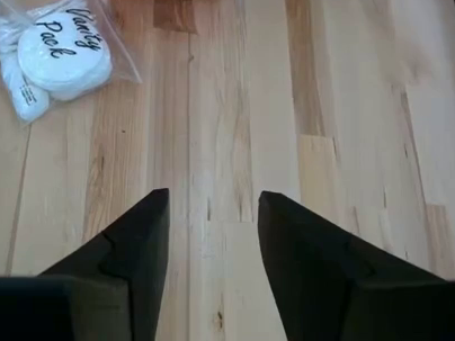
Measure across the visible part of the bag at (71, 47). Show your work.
Actual size ≈ 10.0 cm
Edges: (1, 73), (119, 30)
Size in pixels = √((119 - 1)² + (73 - 30)²) = 126 px
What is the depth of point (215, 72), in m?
0.321
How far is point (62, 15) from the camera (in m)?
0.275
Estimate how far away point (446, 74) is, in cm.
39.1
